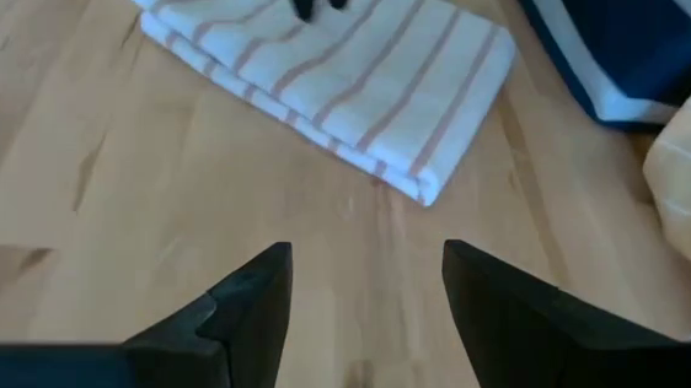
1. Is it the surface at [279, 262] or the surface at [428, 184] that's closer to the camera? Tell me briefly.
Should be the surface at [279, 262].
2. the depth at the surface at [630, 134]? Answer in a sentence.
The camera is 13.0 inches from the surface at [630, 134].
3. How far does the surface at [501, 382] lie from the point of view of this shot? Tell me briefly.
3.1 inches from the camera.
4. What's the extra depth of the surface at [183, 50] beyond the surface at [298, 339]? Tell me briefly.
Around 3.1 inches deeper.
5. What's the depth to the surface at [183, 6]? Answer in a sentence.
That's 10.5 inches.
